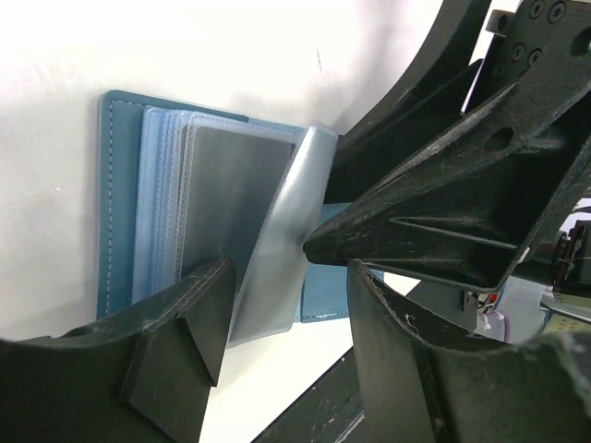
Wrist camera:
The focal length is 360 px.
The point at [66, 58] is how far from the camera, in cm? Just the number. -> 11.3
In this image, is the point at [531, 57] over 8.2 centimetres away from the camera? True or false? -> True.
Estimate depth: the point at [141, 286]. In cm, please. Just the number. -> 14.1
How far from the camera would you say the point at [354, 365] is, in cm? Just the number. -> 26.7
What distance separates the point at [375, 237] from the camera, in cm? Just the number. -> 14.3
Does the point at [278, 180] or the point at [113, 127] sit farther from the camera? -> point at [278, 180]
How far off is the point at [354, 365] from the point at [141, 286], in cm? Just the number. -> 18.3
